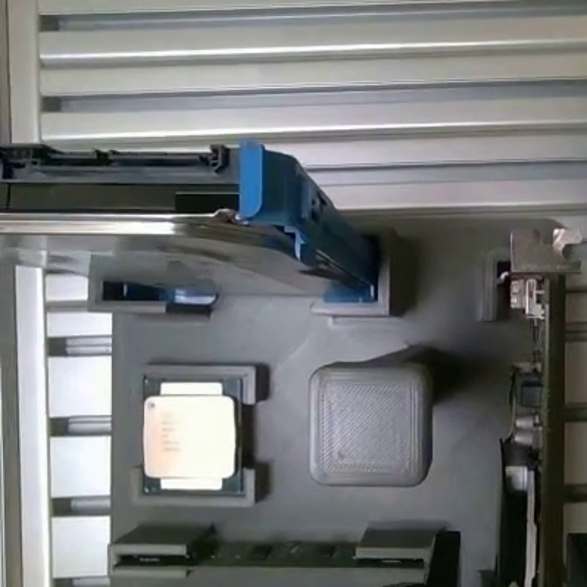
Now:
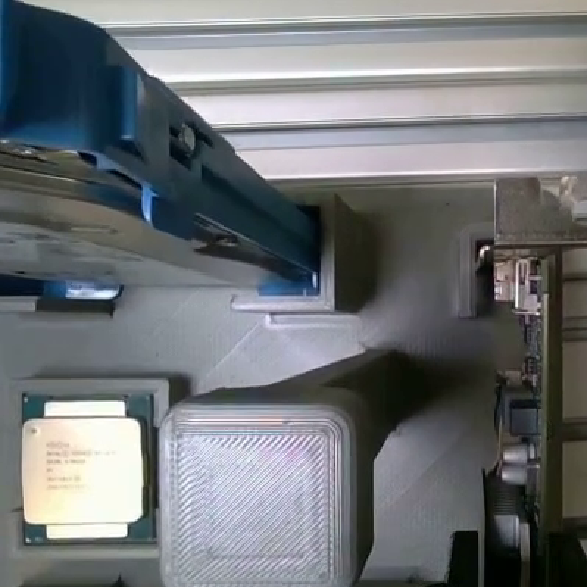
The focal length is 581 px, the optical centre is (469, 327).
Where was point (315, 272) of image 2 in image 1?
[373, 285]
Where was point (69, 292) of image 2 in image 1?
[177, 297]
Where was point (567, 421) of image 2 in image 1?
[569, 406]
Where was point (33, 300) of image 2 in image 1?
[162, 305]
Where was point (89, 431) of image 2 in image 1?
[194, 406]
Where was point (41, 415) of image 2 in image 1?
[158, 393]
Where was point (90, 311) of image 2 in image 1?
[194, 313]
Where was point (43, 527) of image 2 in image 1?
[158, 480]
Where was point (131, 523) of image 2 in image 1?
[225, 478]
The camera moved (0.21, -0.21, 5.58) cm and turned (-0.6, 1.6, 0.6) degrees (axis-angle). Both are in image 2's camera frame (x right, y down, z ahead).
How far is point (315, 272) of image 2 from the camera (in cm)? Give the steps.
Same point in image 1: (373, 285)
Lens distortion: small
With the camera's turn undone = (373, 285) rotated by (0.6, -1.6, -0.6) degrees = (356, 280)
Parallax in x = 356 - 315 = 41 px
Pixels from centre = 356 - 469 = -113 px
Depth = (focal length * move right - pixels from centre * move ahead) / parallax = (581 * 0.21 - (-113) * 5.58) / 41 = (122.01 - (-630.54)) / 41 = 752.55 / 41 = 18.4 cm
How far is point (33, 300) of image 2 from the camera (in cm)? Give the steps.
Same point in image 1: (162, 305)
Lens distortion: too large to triangulate
Depth by eye ~ 18.7 cm
